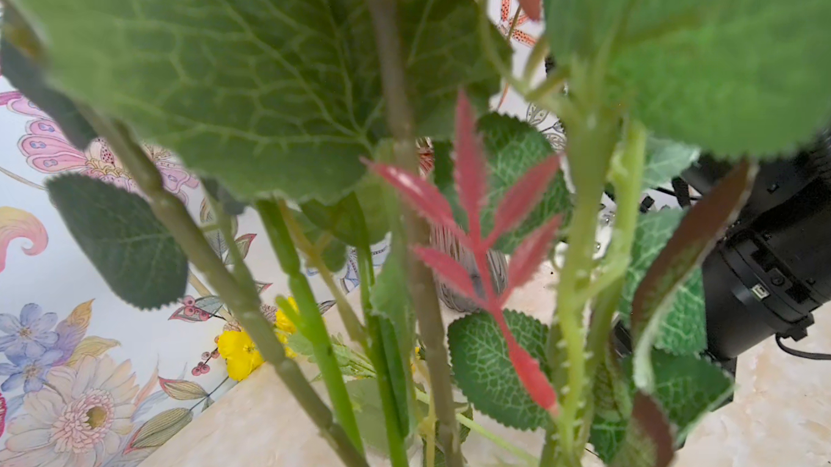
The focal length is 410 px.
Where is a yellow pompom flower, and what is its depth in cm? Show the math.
Position in the image: (238, 350)
Edge pixels: (224, 331), (250, 373)
Apparent size = √((250 − 224)² + (373 − 331)²) = 49 px
Actual size ≈ 6.2 cm
Distance = focal length × actual size ÷ apparent size = 410 × 6.2 ÷ 49 = 51.9 cm
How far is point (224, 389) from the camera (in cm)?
55.5
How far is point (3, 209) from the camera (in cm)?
36.4
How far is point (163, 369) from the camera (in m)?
0.491
